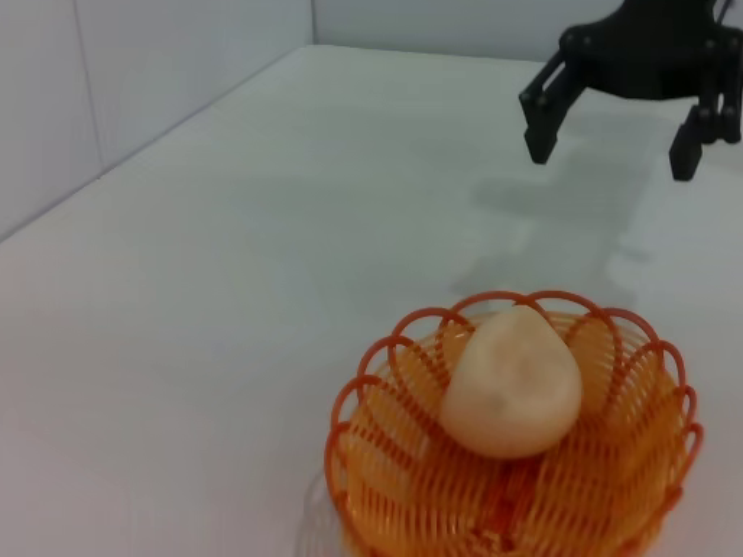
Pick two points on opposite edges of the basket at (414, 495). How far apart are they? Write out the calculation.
Real size: about 14.2 cm
Edge pixels: (331, 423), (696, 423)
Apparent size = 696 - 331 = 365 px
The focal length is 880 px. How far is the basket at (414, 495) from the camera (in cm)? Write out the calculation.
Distance from the camera = focal length * real size / apparent size = 880 * 14.2 / 365 = 34.2 cm
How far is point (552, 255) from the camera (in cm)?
53.9
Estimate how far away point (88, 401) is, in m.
0.416
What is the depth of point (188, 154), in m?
0.683
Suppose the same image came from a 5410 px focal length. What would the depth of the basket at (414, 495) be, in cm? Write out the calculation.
Distance from the camera = focal length * real size / apparent size = 5410 * 14.2 / 365 = 210.5 cm
